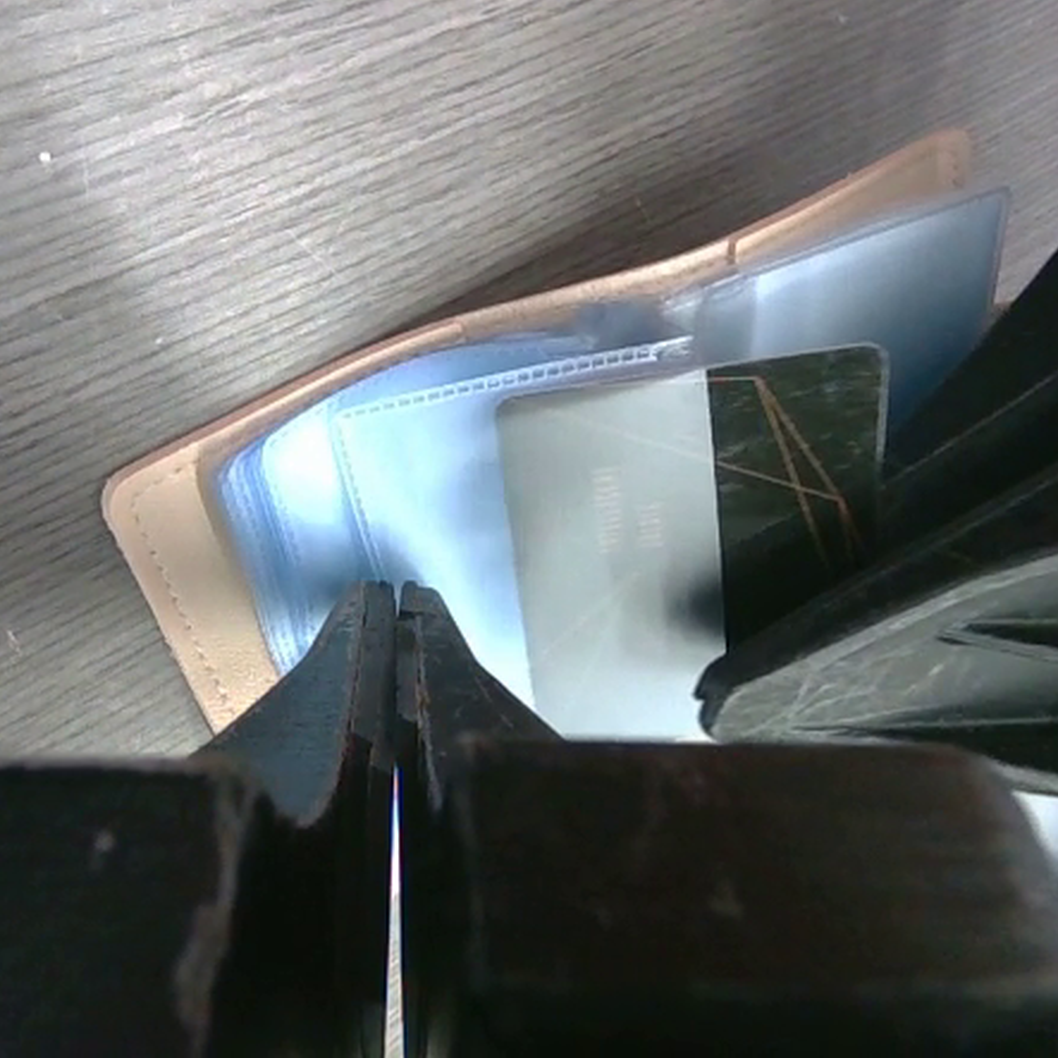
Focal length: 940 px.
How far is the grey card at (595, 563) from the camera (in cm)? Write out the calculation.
Real size ≈ 3.1 cm
Edges: (516, 572), (721, 551)
Size in pixels = √((721 - 516)² + (572 - 551)²) = 206 px
Depth = focal length × real size / size in pixels = 940 × 3.1 / 206 = 14.1 cm
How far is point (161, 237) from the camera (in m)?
0.115
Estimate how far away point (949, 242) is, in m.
0.146
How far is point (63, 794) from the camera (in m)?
0.033
